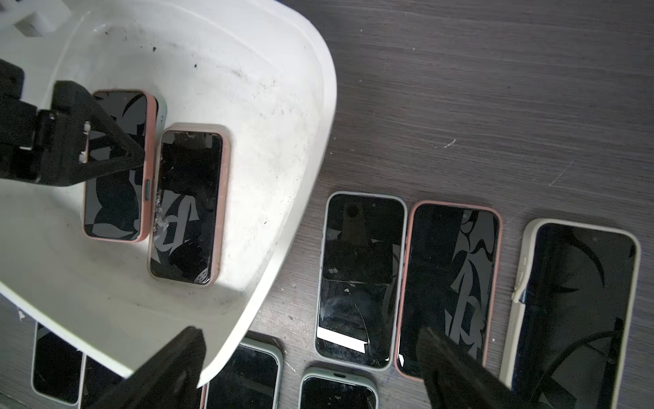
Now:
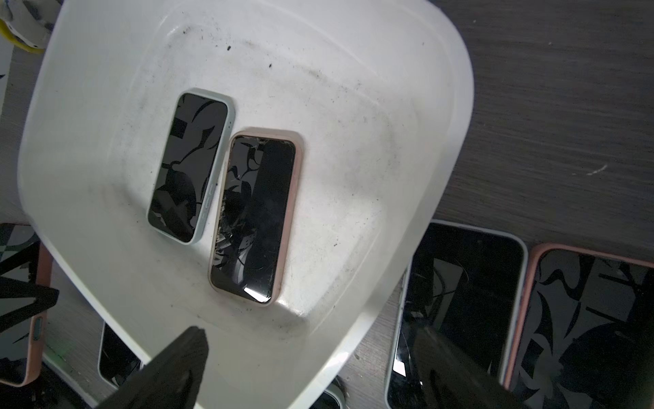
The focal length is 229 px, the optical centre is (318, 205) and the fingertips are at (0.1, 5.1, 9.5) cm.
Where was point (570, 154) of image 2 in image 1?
[432, 132]
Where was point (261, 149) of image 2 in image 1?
[191, 142]
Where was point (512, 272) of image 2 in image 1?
[397, 225]
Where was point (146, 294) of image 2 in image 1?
[82, 291]
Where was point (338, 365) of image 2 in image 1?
[251, 317]
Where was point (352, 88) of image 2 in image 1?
[269, 85]
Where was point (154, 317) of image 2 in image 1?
[94, 312]
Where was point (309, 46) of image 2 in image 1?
[228, 48]
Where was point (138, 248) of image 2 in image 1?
[70, 251]
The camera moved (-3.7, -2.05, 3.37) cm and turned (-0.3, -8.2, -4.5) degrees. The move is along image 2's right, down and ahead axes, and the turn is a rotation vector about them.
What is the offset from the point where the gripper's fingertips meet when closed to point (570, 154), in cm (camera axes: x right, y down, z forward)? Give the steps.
Match in image 1: (432, 132)
Lens distortion: small
Corrected for the turn = (432, 132) rotated by (0.3, 8.2, 4.5) degrees = (483, 135)
Parallax in x = 483 - 570 = -87 px
Pixels from centre = 483 - 318 = 165 px
Depth = (focal length · move right - pixels from centre · move ahead) / parallax = (229 · (-3.7) - 165 · 3.37) / (-87) = (-847.3 - 556.05) / (-87) = -1403.35 / (-87) = 16.1 cm
Right of the camera ≈ 17.7 cm
Down from the camera ≈ -3.4 cm
From the fingertips = (right, down, depth) - fingertips = (17.7, -3.4, 16.1) - (0.1, 5.1, 9.5) = (17.6, -8.5, 6.6) cm
Would closing now pinch that exact spot? no
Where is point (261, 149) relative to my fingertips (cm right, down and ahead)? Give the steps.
Match in image 1: (191, 142)
Lens distortion: small
Corrected for the turn = (191, 142) rotated by (0.3, 8.2, 4.5) degrees = (236, 137)
Parallax in x = 236 - 261 = -25 px
Pixels from centre = 236 - 318 = -82 px
Depth = (focal length · move right - pixels from centre · move ahead) / parallax = (229 · (-3.7) - (-82) · 3.37) / (-25) = (-847.3 - (-276.34)) / (-25) = -570.96 / (-25) = 22.8 cm
Right of the camera ≈ -5.7 cm
Down from the camera ≈ -5.1 cm
From the fingertips = (right, down, depth) - fingertips = (-5.7, -5.1, 22.8) - (0.1, 5.1, 9.5) = (-5.8, -10.2, 13.3) cm
Would closing now pinch that exact spot? no
